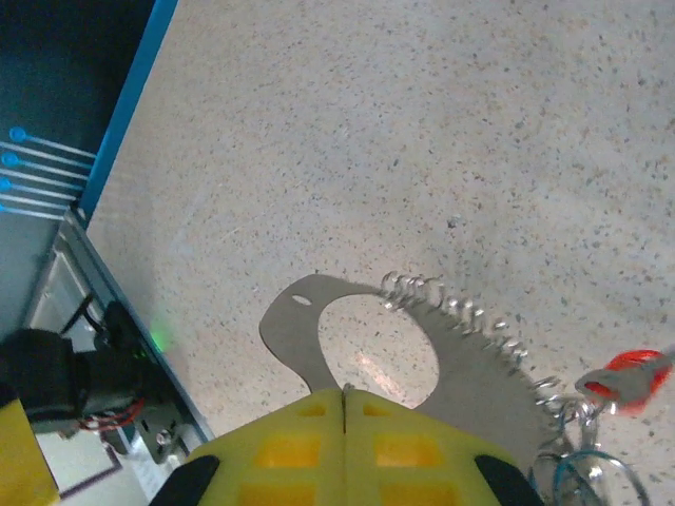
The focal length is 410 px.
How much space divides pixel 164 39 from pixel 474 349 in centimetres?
51.7

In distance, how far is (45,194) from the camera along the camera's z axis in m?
0.595

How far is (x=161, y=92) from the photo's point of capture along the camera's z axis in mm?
503

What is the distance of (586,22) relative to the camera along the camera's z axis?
9.33 inches

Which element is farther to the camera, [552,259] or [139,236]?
[139,236]

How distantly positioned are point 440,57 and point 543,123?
0.091 m

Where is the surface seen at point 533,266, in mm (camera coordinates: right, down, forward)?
(114, 5, 241)

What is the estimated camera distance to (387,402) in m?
0.083

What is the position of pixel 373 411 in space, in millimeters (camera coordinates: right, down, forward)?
(7, 30, 80)

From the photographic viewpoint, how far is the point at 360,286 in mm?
309

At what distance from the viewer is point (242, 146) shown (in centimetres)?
40.4

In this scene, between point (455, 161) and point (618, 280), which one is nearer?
point (618, 280)

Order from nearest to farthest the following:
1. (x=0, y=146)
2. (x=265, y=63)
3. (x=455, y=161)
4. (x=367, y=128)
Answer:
(x=455, y=161) < (x=367, y=128) < (x=265, y=63) < (x=0, y=146)

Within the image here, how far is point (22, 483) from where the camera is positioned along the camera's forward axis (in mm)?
122

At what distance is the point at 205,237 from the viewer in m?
0.423

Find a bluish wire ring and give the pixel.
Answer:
(591,474)

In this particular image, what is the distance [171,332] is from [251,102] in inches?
9.96

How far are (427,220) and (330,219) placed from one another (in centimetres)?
8.3

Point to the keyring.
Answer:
(635,382)
